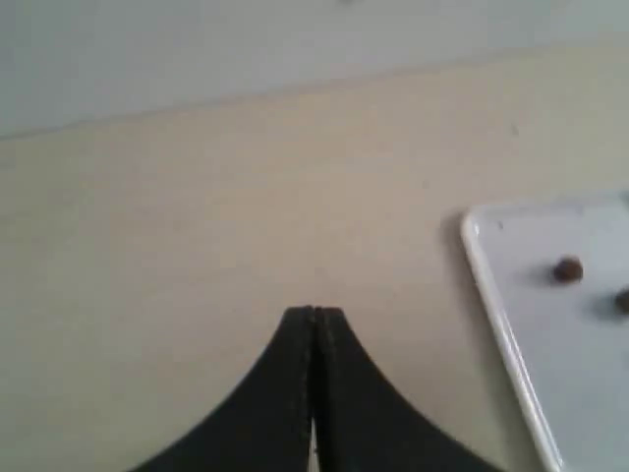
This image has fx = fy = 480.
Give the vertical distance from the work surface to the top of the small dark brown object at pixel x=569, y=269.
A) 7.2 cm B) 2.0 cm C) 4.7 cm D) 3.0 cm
B)
